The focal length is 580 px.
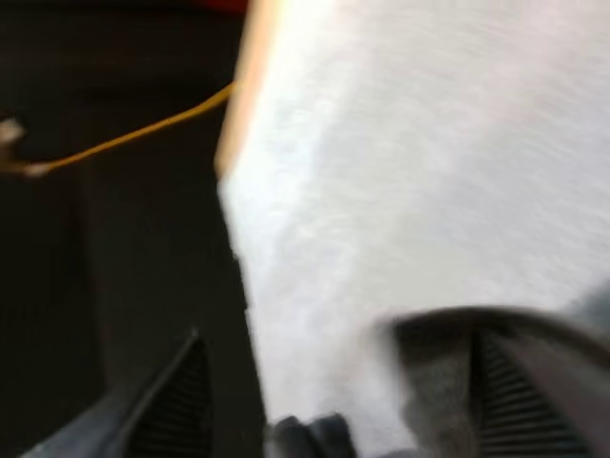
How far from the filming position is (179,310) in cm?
105.7

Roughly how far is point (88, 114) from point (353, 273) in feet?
2.67

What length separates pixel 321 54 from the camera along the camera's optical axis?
0.45 meters

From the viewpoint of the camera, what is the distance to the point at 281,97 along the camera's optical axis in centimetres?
54.4

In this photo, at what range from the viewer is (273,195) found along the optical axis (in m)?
0.60

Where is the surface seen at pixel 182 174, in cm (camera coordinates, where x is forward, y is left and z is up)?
(111.4, 24.8, 12.2)

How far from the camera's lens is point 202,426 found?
109 mm

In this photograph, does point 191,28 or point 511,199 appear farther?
point 191,28

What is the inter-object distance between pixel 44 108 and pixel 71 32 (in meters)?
0.15

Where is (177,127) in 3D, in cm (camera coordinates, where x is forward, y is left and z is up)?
(112.9, 26.0, 21.4)

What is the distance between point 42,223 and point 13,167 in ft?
0.36

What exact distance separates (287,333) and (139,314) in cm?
50.9

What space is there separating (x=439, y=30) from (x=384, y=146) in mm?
87

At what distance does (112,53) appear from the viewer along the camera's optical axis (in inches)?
43.71

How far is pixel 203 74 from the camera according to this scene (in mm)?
1180

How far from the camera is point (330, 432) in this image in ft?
1.54

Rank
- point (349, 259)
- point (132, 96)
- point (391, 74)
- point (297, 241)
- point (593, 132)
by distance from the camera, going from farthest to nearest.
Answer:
point (132, 96), point (297, 241), point (349, 259), point (391, 74), point (593, 132)

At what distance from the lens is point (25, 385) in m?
0.93

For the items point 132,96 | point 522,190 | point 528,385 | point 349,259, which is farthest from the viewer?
point 132,96

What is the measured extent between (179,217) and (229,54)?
37.1 centimetres

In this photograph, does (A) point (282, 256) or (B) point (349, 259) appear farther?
(A) point (282, 256)

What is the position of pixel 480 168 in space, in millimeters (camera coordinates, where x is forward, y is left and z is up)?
(287, -83, 34)

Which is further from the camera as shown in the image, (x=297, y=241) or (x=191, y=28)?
(x=191, y=28)
